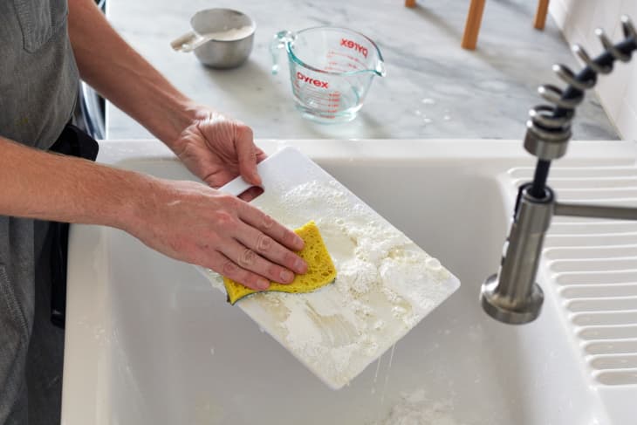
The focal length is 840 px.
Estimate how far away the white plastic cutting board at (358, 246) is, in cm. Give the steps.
Edges: (258, 163), (431, 311)
True span ≈ 26.0 cm
Span in pixels = √((431 − 258)² + (311 − 163)²) = 228 px
Distance from the camera = focal length × true span / span in pixels = 840 × 26.0 / 228 = 95.8 cm
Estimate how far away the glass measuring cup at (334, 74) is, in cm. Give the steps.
Edges: (272, 72), (385, 72)
True span ≈ 17.2 cm
Span in pixels = 385 − 272 = 113 px
Distance from the camera = focal length × true span / span in pixels = 840 × 17.2 / 113 = 127.9 cm
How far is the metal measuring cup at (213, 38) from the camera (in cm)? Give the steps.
Edges: (171, 41), (253, 41)
True span ≈ 13.4 cm
Span in pixels = 253 − 171 = 82 px
Distance from the camera = focal length × true span / span in pixels = 840 × 13.4 / 82 = 137.3 cm
